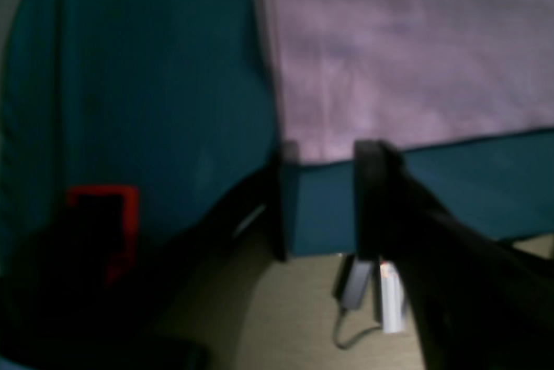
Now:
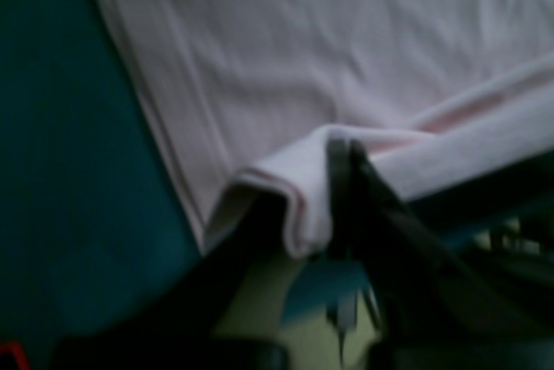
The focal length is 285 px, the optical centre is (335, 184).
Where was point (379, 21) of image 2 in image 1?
out of view
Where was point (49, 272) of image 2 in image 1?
[187, 141]
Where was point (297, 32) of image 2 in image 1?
out of view
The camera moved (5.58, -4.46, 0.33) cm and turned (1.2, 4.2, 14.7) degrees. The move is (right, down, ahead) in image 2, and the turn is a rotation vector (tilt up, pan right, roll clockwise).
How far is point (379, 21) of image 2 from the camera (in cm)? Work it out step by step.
In image 1: out of view, so can't triangulate
Depth by eye ≈ 18.6 cm
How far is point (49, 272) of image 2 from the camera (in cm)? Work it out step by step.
In image 1: (187, 141)
Lens distortion: too large to triangulate
Depth by eye ≈ 15.0 cm
